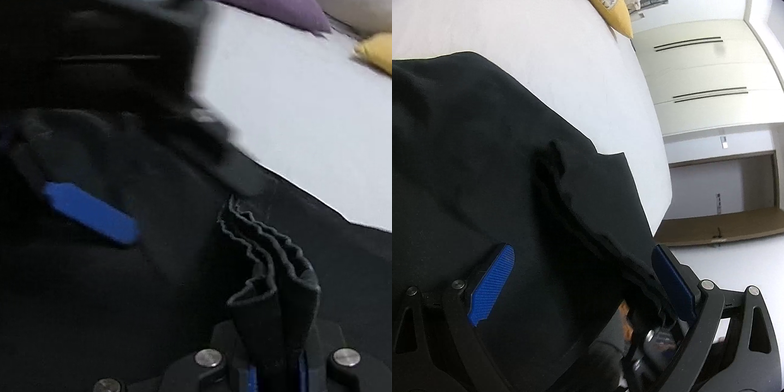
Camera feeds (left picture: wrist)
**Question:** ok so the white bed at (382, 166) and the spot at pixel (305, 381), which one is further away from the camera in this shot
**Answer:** the white bed at (382, 166)

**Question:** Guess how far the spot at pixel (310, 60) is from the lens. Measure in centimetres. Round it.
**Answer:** about 67 centimetres

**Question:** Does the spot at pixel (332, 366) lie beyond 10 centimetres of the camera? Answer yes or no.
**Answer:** no

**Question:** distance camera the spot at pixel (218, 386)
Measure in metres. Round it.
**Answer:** about 0.07 metres

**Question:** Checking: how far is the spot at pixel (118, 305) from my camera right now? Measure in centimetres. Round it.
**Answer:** about 20 centimetres

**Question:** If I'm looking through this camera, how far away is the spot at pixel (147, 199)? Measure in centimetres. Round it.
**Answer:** about 26 centimetres

